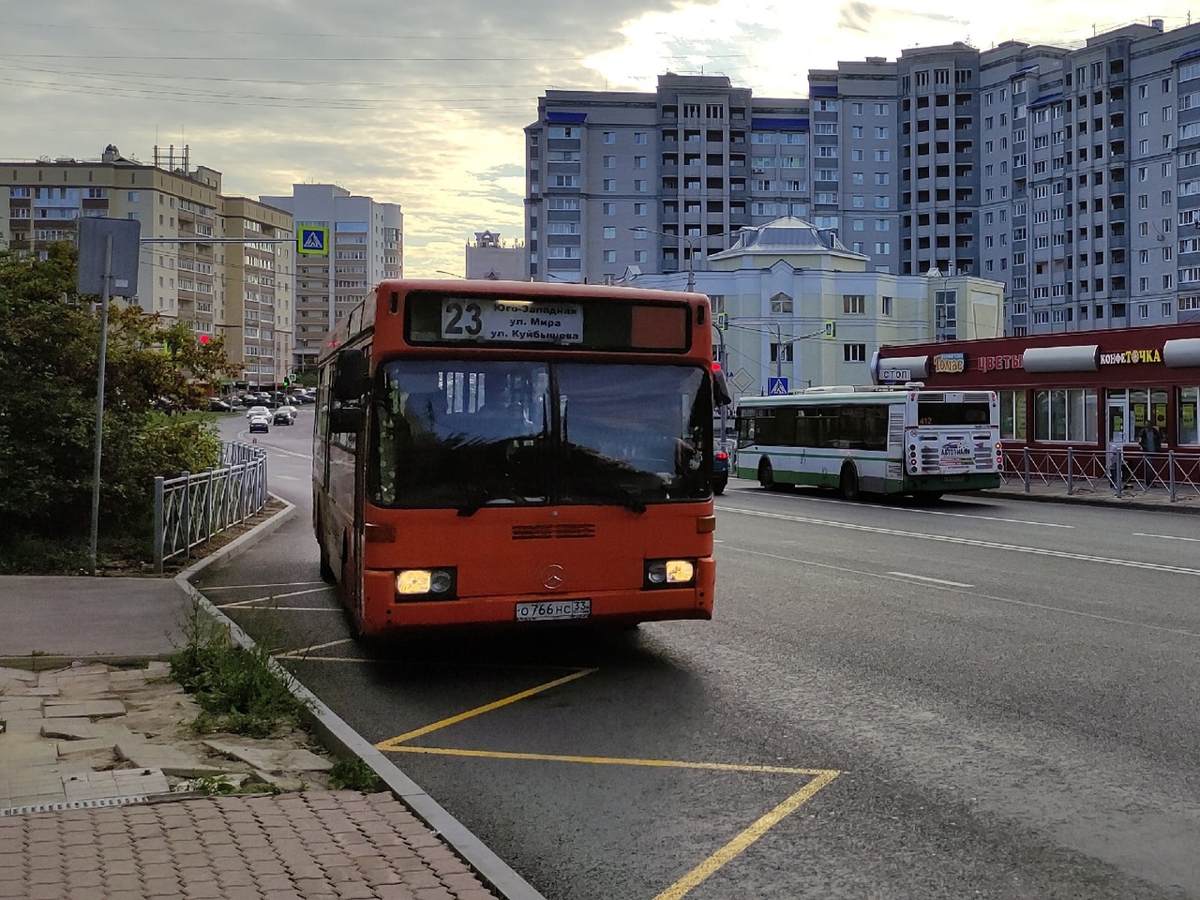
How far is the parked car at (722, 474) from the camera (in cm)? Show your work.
Edge pixels: (722, 448), (719, 495)
True span ~ 34.4 cm
Apparent span = sqrt((722 - 719)**2 + (495 - 448)**2) = 47 px
Focal length ~ 1280 px
Distance from the camera = focal length * true span / apparent span = 1280 * 34.4 / 47 = 936.9 cm
